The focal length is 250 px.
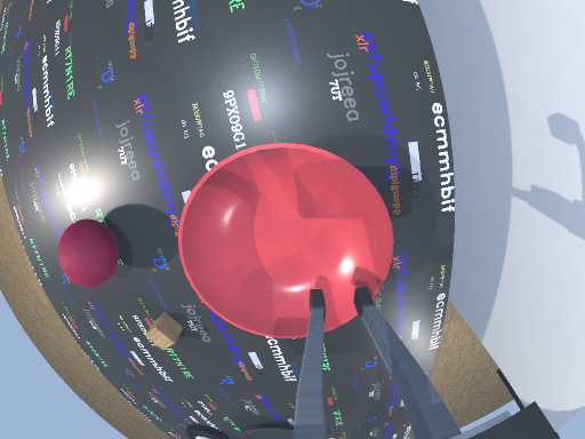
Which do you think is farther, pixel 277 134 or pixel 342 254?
pixel 342 254

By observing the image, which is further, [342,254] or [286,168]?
[342,254]

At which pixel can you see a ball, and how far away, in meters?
(88,253), 0.158 meters

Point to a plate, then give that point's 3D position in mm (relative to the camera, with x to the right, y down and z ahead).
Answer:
[269,432], at (-43, 394, 334)

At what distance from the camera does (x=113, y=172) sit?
189mm

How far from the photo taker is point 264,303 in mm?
209

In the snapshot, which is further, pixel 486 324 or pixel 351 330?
pixel 486 324

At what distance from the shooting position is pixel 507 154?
1.324 ft

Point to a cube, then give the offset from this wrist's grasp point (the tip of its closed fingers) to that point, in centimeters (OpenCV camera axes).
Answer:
(163, 332), offset (-17.1, 6.4, 4.5)

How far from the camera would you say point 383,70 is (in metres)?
0.160

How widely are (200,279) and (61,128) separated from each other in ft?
0.763

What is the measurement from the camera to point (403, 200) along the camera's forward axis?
194 millimetres

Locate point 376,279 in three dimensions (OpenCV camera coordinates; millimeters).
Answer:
(65, 46, 178)

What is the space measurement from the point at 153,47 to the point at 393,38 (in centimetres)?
20.1

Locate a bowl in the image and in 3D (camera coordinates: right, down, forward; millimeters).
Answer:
[283, 238], at (-7, 16, 203)

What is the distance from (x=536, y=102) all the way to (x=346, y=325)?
536mm

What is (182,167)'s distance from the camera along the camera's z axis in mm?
188

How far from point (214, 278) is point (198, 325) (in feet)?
0.308

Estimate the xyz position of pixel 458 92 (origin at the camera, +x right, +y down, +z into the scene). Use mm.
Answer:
(467, -358, 516)

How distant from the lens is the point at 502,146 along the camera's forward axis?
417 mm

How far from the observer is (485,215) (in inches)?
21.49
